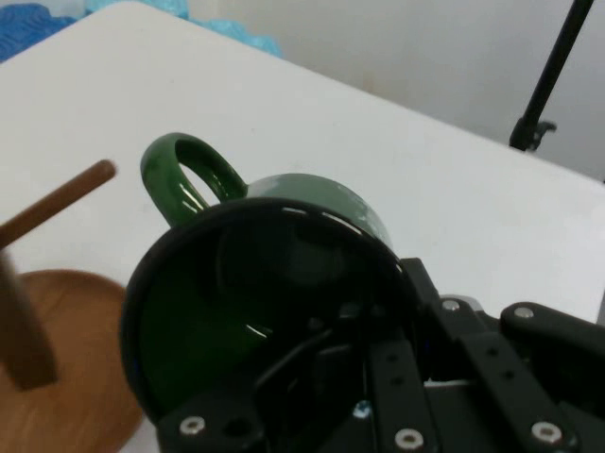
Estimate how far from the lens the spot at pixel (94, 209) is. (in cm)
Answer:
The camera is 46.5 cm from the spot at pixel (94, 209).
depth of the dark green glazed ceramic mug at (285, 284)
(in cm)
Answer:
Approximately 22.4 cm.
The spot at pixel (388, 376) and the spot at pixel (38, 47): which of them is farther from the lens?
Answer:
It would be the spot at pixel (38, 47).
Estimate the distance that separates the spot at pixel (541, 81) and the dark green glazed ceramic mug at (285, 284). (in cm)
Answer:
It's about 55.3 cm.
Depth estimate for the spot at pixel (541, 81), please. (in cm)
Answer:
About 66.2 cm from the camera.
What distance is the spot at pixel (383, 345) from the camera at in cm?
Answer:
Approximately 12.8 cm.
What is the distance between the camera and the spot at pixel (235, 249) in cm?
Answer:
Looks like 21.8 cm.
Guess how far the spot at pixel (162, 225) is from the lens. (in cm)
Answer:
Close to 45.9 cm.
